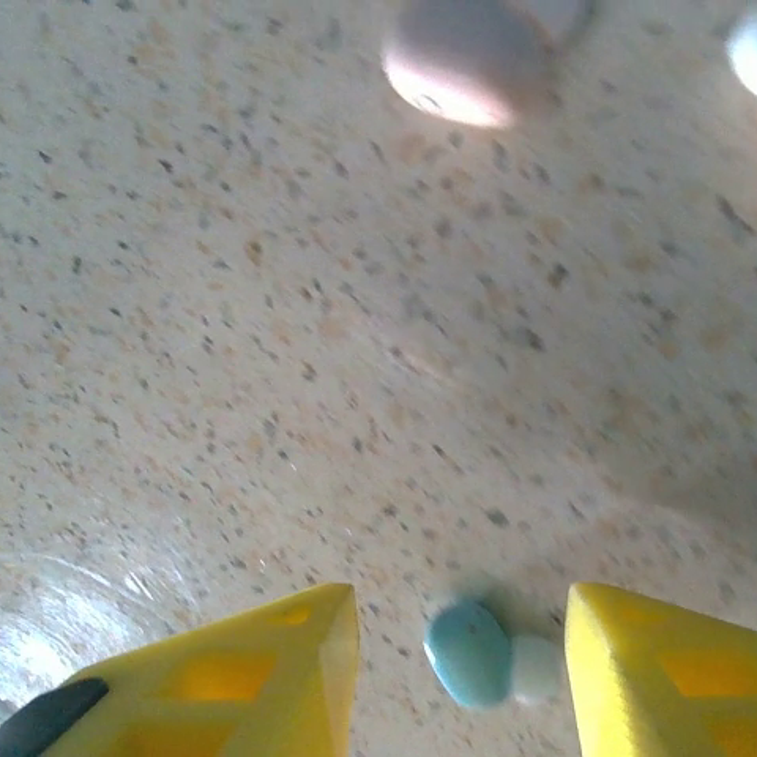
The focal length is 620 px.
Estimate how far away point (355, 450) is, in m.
0.124
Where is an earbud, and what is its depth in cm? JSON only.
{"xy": [469, 62], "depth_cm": 8.0}
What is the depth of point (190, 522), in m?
0.150
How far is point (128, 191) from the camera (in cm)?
12.1
